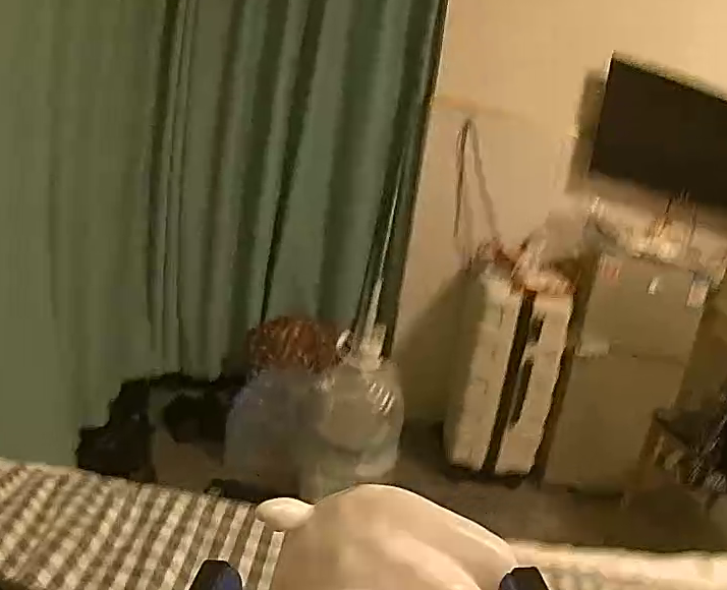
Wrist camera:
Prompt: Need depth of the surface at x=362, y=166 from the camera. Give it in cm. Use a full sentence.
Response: The surface at x=362, y=166 sits 217 centimetres from the camera.

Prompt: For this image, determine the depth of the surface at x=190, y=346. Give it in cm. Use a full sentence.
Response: From the viewpoint of this photo, the surface at x=190, y=346 is 228 centimetres away.

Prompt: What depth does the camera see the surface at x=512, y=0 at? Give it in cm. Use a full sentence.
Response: The camera sees the surface at x=512, y=0 at a depth of 196 centimetres.

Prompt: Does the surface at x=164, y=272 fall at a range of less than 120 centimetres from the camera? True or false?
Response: false

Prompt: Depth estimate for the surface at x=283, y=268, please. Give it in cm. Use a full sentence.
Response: The estimated depth of the surface at x=283, y=268 from the camera is 228 centimetres.

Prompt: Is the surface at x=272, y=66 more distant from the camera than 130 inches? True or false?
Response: false

